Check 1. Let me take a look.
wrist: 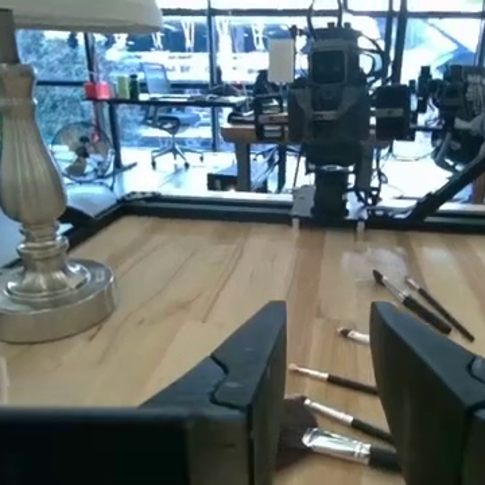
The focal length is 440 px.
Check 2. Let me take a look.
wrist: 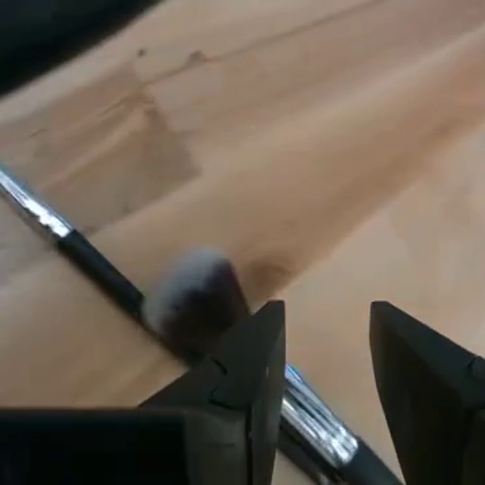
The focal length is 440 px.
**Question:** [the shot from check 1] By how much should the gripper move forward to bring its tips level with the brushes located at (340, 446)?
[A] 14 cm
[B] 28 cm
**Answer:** [A]

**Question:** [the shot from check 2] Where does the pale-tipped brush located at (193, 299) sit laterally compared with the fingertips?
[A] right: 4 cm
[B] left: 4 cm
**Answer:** [B]

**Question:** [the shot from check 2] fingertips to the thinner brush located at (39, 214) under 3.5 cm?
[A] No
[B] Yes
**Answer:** [A]

